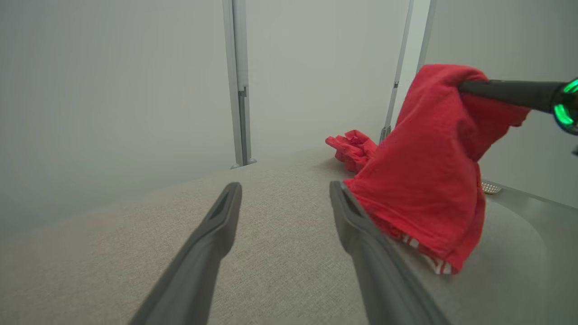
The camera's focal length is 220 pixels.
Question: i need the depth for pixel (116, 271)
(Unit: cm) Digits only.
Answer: 21

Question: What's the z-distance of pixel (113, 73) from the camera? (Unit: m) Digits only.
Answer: 0.49

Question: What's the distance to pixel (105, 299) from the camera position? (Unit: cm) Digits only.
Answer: 19

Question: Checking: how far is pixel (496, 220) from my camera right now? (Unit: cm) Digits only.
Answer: 33

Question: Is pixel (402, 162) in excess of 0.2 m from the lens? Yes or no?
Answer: Yes

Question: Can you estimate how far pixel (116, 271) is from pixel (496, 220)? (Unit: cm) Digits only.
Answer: 51

